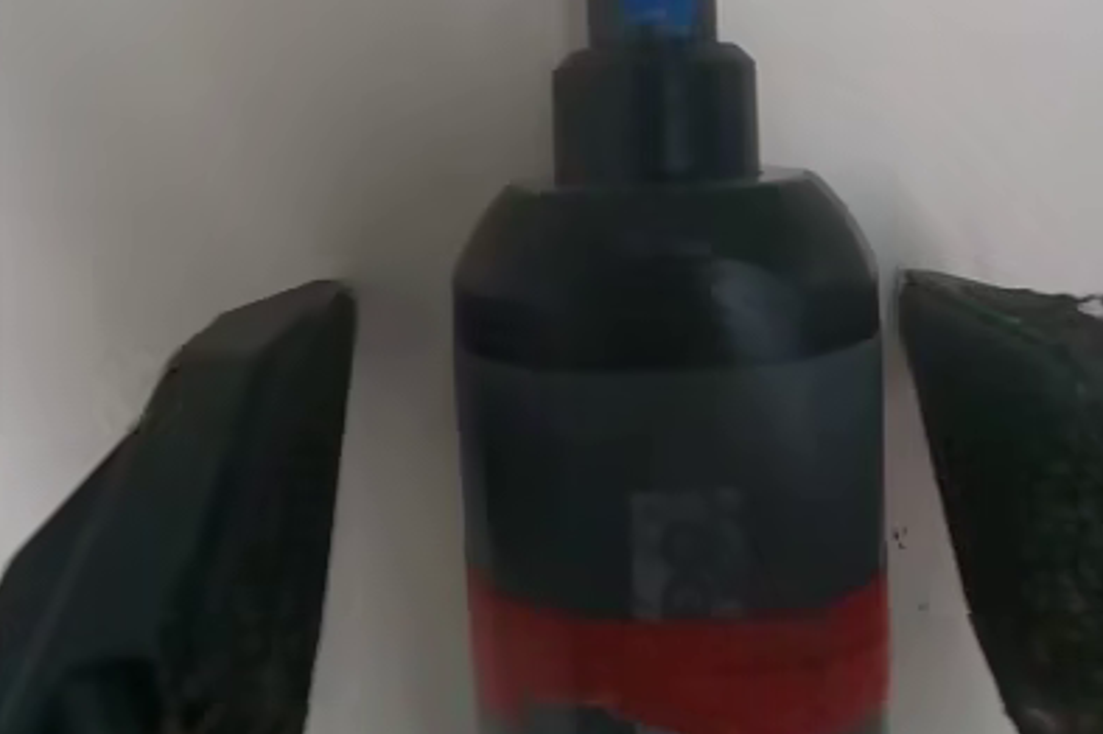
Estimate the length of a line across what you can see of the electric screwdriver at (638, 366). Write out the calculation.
Physical span ≈ 3.3 cm
Edges: (454, 371), (880, 361)
Apparent span = √((880 - 454)² + (371 - 361)²) = 426 px
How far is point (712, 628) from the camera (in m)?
0.078
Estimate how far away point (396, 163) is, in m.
0.091
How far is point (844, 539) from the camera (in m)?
0.081
